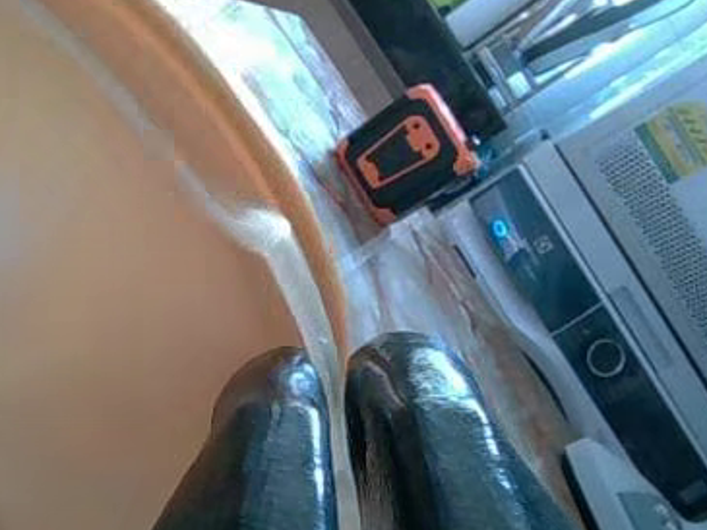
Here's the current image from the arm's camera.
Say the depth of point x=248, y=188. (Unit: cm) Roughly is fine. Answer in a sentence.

The z-distance from the camera to point x=248, y=188 is 11 cm.

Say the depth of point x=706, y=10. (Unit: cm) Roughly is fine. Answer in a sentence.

The z-distance from the camera to point x=706, y=10 is 120 cm.

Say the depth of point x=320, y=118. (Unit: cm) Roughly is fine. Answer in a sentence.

The z-distance from the camera to point x=320, y=118 is 69 cm.

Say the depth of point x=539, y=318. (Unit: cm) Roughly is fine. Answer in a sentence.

The z-distance from the camera to point x=539, y=318 is 108 cm.

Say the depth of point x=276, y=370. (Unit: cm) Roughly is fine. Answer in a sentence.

The z-distance from the camera to point x=276, y=370 is 9 cm.

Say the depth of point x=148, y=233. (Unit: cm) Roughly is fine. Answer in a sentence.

The z-distance from the camera to point x=148, y=233 is 11 cm.

